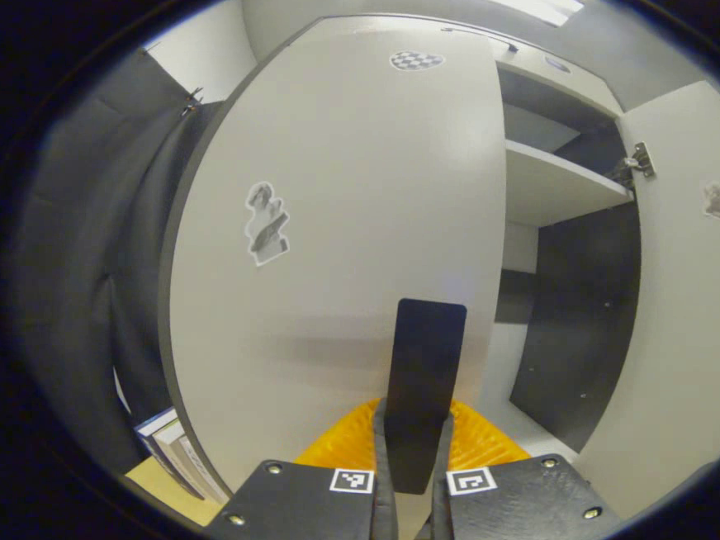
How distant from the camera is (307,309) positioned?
0.600 ft

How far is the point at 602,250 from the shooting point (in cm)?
27.3

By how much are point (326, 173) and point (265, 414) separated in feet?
0.733

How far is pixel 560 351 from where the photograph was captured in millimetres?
344

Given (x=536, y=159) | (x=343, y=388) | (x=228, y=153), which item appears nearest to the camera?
(x=343, y=388)

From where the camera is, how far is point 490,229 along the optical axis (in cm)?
17.6

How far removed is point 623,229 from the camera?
224 millimetres

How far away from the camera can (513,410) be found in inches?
16.70

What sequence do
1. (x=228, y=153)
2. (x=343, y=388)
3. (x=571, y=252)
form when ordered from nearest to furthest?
(x=343, y=388), (x=228, y=153), (x=571, y=252)

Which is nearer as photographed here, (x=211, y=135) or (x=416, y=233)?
(x=416, y=233)

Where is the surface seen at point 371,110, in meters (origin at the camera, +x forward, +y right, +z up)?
(0.192, 0.002, 0.159)

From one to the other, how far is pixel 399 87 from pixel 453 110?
0.194 feet

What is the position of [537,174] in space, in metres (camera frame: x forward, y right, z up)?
(0.258, 0.217, 0.142)

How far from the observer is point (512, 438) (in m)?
0.322

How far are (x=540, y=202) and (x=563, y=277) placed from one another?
0.165m

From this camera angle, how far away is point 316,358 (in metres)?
0.180

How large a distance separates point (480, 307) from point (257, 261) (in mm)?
169

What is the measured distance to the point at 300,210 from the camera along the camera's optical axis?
188mm

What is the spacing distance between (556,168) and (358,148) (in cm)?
23.7

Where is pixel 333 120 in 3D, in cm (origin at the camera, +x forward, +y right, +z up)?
(19.4, -2.9, 14.6)

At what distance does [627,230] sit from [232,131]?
497 millimetres

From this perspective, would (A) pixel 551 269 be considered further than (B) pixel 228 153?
Yes

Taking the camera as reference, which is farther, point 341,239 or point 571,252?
point 571,252
